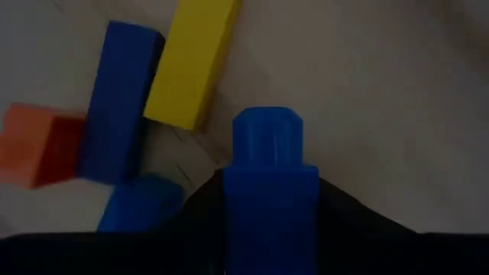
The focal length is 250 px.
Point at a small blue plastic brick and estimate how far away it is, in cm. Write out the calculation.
Position in the image: (269, 183)
Endpoints: (224, 190), (318, 190)
Apparent size = 318 - 224 = 94 px
Physical size ~ 3.2 cm
Distance = focal length * physical size / apparent size = 250 * 3.2 / 94 = 8.5 cm
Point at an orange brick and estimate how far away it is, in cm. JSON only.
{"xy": [34, 145], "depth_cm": 9.8}
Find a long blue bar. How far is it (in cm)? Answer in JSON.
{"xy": [118, 103], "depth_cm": 11.4}
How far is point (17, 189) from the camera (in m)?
0.13
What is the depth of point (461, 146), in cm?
12.3
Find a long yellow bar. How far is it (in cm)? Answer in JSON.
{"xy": [191, 65], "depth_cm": 11.1}
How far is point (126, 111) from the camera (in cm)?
11.4
